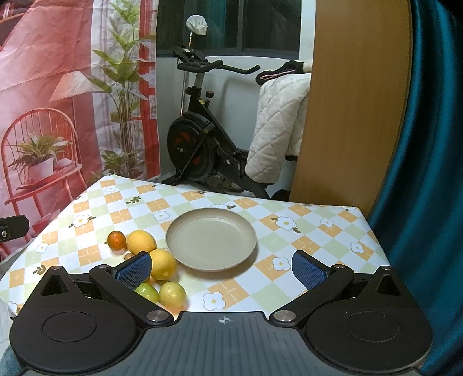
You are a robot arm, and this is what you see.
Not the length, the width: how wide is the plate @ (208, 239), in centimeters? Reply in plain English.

For the plate @ (208, 239), the width is 19.6 cm.

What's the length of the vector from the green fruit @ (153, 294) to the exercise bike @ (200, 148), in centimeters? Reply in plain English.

The straight-line distance between the green fruit @ (153, 294) and the exercise bike @ (200, 148) is 119.4 cm.

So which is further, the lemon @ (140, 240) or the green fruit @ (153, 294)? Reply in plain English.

Of the two, the lemon @ (140, 240) and the green fruit @ (153, 294), the farther is the lemon.

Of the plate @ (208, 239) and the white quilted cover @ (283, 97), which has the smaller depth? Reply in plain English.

When the plate @ (208, 239) and the white quilted cover @ (283, 97) are compared by distance to the camera, the closer is the plate.

